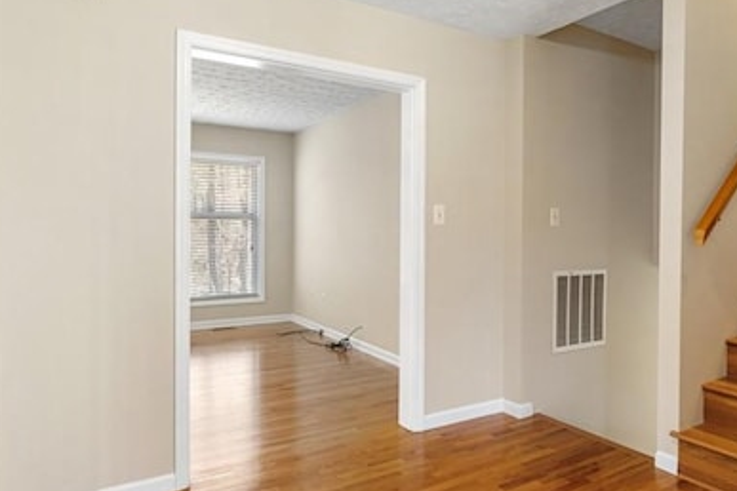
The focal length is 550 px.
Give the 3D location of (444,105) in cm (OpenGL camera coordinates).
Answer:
(48, 87, -337)

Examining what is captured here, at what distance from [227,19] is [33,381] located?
5.86 ft

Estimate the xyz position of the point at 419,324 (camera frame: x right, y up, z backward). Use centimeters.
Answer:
(33, -47, -336)

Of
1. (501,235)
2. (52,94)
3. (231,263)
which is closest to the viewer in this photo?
(52,94)

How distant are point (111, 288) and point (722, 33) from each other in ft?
10.6

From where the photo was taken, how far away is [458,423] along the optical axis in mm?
3463

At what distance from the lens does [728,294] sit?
2.80m

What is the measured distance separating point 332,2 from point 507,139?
139cm

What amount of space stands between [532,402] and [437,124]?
1.91 m

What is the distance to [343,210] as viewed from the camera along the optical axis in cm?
606

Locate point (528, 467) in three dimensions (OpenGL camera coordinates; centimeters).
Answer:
(83, -114, -281)

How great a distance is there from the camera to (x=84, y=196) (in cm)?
252

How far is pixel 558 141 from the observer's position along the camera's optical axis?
3.61m

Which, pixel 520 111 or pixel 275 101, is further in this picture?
pixel 275 101

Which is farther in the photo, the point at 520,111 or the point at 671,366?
the point at 520,111

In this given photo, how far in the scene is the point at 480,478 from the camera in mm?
2712

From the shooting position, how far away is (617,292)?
4022 millimetres

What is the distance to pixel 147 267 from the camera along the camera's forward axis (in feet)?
8.73

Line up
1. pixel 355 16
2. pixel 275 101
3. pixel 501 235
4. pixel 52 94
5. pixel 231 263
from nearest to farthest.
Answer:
pixel 52 94 < pixel 355 16 < pixel 501 235 < pixel 275 101 < pixel 231 263

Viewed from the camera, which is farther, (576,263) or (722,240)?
(576,263)

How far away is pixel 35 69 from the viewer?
2.41 metres

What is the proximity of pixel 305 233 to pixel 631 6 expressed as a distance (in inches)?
184

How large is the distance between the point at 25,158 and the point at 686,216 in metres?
2.96
